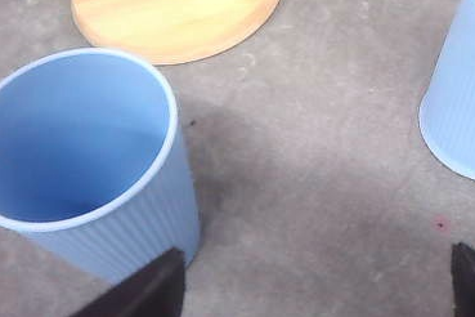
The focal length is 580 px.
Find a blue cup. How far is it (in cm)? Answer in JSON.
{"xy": [72, 163], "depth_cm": 28.2}
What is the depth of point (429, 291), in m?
0.289
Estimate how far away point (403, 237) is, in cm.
30.6
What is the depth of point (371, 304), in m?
0.287
